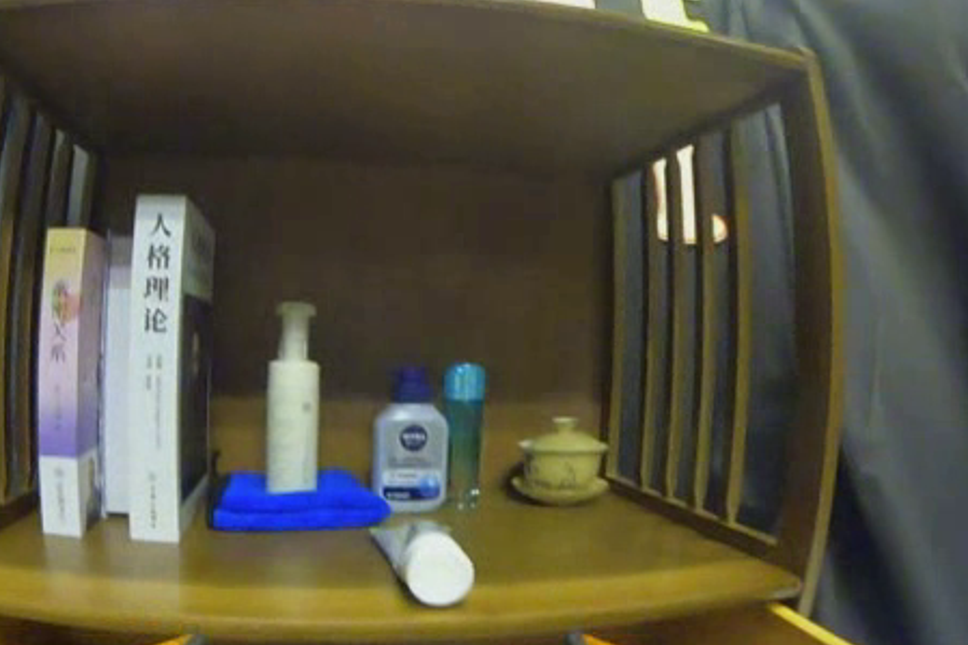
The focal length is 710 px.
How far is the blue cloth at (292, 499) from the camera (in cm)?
54.7
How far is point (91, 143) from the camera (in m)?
0.60
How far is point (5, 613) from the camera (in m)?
0.32
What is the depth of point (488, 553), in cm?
47.3
